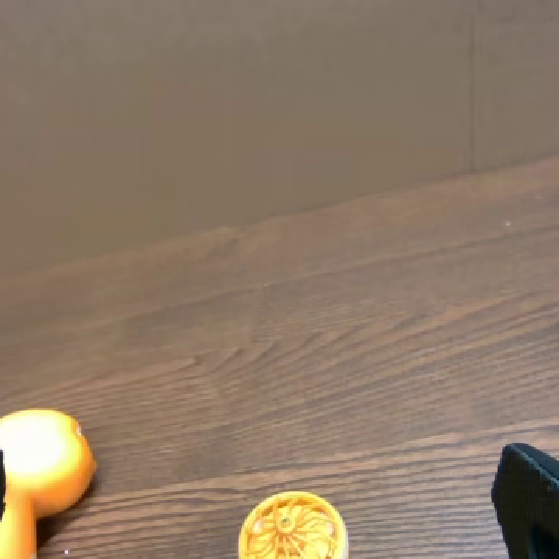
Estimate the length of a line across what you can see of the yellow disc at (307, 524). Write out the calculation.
True size ~ 4.8 cm
Edge pixels: (243, 524), (343, 524)
Apparent size = 343 - 243 = 100 px
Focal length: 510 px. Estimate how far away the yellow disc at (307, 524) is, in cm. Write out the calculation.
Depth = focal length * true size / apparent size = 510 * 4.8 / 100 = 24.5 cm
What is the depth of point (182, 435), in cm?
33.6
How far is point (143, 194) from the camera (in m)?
0.594
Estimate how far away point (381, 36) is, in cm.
51.4
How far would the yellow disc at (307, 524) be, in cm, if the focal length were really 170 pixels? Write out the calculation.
Depth = focal length * true size / apparent size = 170 * 4.8 / 100 = 8.2 cm
